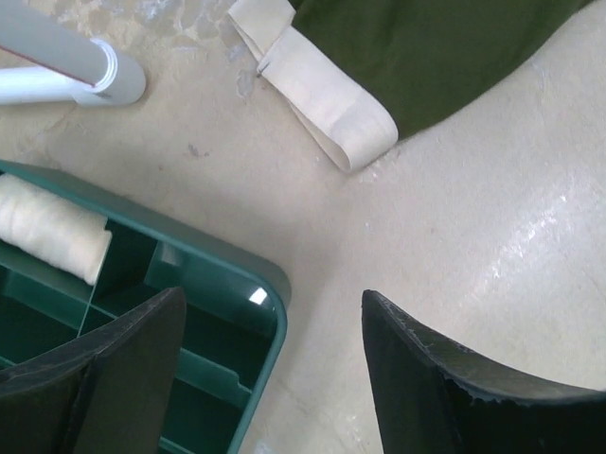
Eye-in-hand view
I need to know: is the spot at pixel <440, 200> over 58 cm from the camera?
No.
whether the spot at pixel <177, 112> is farther from the viewer than the spot at pixel <113, 250>
Yes.
Compute the depth of the spot at pixel <543, 305> in camera coordinates. [cm] A rough figure will do.
Depth: 28 cm.
Check whether the distance from the camera to the spot at pixel <561, 109> is below 20 cm.
No.
Find the distance between the spot at pixel <179, 157> and the spot at pixel <543, 305>. [cm] A rough figure will do.
Somewhere around 28 cm.
